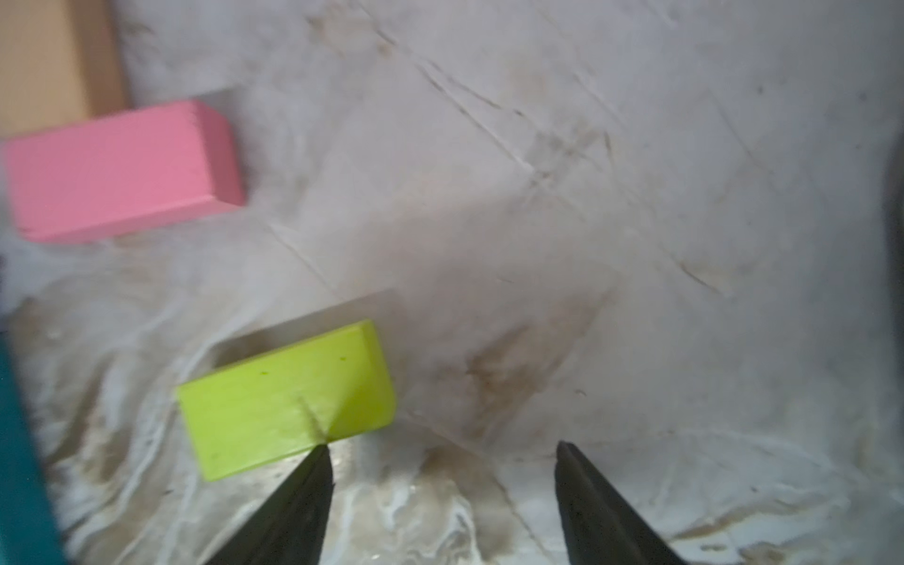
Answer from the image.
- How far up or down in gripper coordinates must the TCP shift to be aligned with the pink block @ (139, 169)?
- 0.073 meters up
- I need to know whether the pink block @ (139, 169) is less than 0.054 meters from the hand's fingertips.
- no
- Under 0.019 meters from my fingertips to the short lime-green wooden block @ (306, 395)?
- no
